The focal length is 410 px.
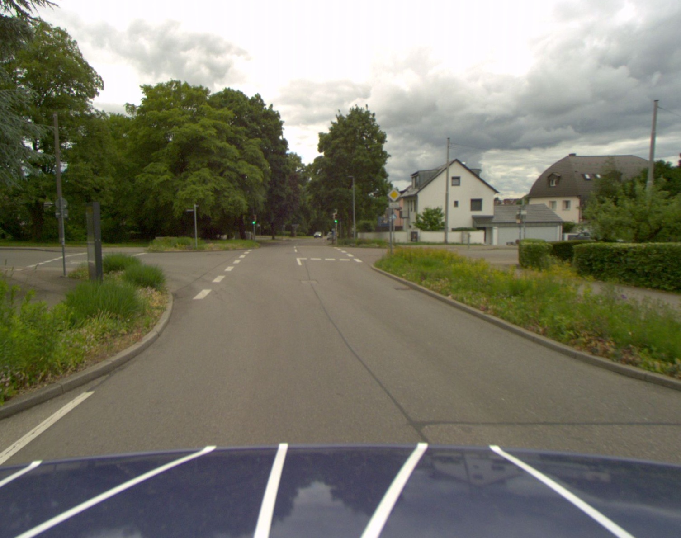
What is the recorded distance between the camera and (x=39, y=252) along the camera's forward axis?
2230cm

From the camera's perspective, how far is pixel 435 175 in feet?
160

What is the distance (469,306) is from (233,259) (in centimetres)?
1466

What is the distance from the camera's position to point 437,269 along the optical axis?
14649 millimetres

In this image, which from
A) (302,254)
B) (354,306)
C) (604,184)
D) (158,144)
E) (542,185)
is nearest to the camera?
(354,306)

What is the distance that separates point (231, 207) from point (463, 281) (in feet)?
86.8

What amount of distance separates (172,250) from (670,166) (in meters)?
48.3

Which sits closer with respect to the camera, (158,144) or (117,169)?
(117,169)

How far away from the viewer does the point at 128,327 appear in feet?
21.0

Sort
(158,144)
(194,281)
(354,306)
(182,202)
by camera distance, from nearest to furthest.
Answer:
(354,306)
(194,281)
(182,202)
(158,144)

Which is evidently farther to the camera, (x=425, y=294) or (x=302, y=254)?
(x=302, y=254)

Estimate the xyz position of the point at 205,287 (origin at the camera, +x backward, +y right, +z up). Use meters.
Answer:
(-12.33, -4.23, -0.58)

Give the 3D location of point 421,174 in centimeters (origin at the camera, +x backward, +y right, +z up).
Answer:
(-4870, 896, 1099)

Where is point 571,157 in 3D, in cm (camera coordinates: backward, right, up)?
(-5644, 2888, 1444)

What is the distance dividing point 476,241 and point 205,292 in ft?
104

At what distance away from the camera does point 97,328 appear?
5979 mm

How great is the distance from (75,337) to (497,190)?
46010 millimetres

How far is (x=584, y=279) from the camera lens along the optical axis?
1454cm

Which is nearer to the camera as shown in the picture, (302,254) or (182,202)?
(302,254)

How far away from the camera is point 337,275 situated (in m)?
16.1

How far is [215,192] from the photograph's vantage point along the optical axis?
34619mm

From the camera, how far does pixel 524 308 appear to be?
8358 mm

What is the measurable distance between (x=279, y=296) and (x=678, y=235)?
16.0 meters
